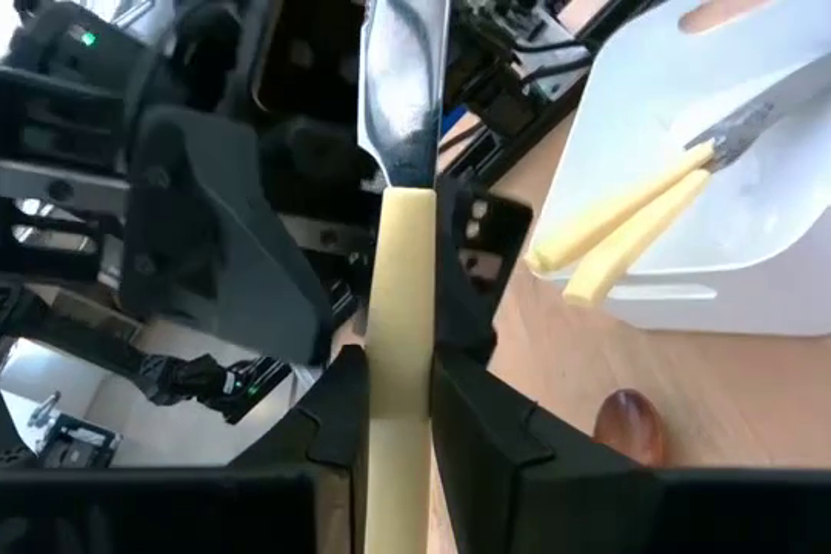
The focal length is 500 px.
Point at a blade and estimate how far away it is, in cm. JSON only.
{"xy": [403, 28], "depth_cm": 10.8}
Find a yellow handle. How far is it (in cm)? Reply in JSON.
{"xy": [562, 248], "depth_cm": 27.1}
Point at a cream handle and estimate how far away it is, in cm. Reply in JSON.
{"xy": [607, 262], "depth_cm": 24.1}
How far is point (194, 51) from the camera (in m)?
0.15
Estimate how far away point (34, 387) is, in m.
5.20
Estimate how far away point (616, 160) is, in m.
0.32
